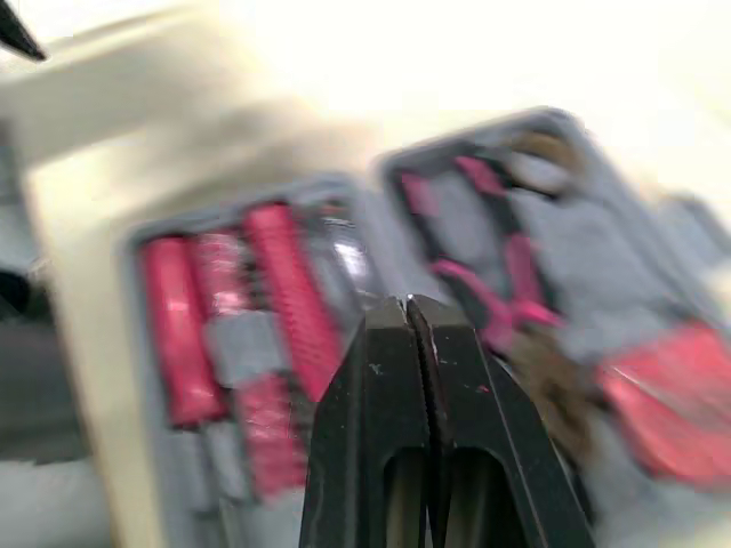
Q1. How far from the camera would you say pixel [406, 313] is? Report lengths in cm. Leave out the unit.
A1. 8.5

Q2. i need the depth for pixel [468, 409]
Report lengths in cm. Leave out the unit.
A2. 6.1

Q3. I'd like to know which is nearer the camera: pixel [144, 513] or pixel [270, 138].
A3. pixel [144, 513]

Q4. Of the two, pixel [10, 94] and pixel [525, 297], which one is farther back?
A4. pixel [10, 94]

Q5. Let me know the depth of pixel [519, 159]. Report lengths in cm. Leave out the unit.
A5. 24.0

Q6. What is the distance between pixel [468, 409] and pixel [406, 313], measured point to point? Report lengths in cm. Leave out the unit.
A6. 2.7

